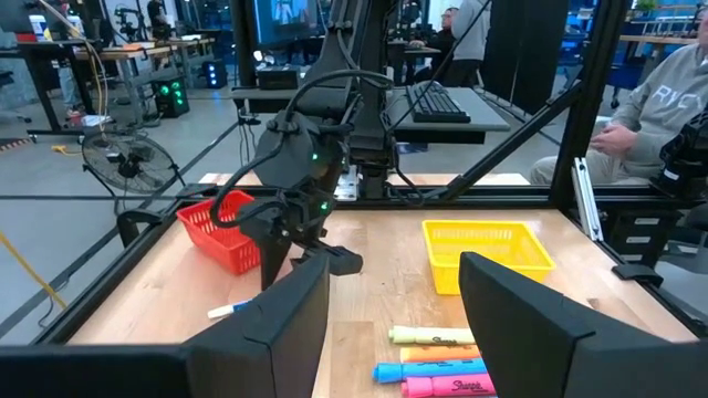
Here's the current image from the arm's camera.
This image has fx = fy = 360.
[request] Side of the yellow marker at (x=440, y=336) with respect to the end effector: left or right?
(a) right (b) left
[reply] a
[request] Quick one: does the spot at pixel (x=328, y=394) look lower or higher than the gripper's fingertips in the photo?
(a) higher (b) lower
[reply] b
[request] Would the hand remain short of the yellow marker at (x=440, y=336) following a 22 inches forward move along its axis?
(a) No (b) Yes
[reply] a
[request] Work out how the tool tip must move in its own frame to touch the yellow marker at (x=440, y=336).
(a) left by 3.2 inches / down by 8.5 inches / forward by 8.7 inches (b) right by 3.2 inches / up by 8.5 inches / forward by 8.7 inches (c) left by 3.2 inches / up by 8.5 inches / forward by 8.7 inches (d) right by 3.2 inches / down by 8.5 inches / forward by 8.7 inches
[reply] d
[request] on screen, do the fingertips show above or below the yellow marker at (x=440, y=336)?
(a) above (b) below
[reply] a
